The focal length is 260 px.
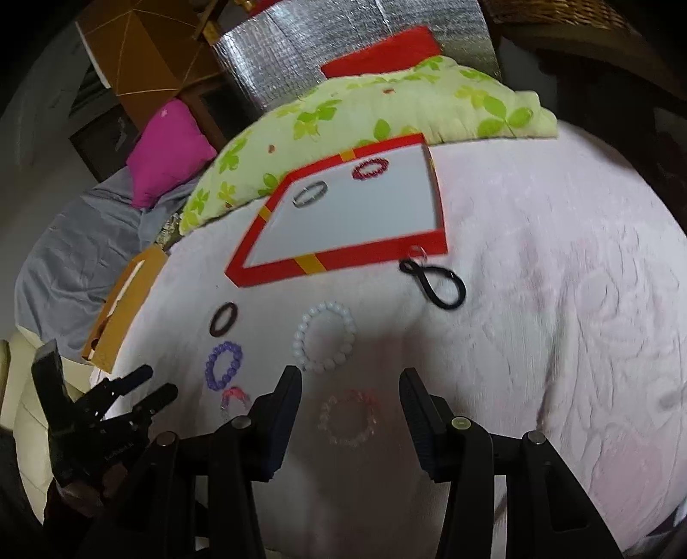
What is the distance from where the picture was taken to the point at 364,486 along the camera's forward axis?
0.148 m

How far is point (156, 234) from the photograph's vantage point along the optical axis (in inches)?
25.31

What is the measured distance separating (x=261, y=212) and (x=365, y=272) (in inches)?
9.21

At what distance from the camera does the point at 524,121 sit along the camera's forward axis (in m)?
0.283

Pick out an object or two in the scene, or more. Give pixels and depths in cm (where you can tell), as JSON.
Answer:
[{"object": "clear pink bracelet", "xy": [326, 424]}, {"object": "brown cardboard box", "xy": [125, 301], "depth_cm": 47.6}]

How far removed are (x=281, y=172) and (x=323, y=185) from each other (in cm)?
12.3

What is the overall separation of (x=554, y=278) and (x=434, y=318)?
0.384 feet

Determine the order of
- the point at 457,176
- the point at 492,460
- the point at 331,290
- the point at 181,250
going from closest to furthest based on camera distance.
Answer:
the point at 492,460, the point at 331,290, the point at 457,176, the point at 181,250

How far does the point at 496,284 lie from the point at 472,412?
0.107m

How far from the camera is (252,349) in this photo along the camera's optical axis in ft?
0.851

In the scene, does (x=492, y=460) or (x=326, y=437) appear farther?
(x=326, y=437)

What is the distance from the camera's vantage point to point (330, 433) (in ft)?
0.586

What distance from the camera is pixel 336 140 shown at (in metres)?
0.409

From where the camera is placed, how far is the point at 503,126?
1.001 ft

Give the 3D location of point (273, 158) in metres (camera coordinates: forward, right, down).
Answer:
(0.455, -0.148, -0.289)

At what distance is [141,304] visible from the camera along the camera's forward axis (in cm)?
51.9

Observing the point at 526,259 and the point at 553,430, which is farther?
the point at 526,259

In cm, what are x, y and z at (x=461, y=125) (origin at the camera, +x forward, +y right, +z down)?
(33.3, 18.7, -29.2)
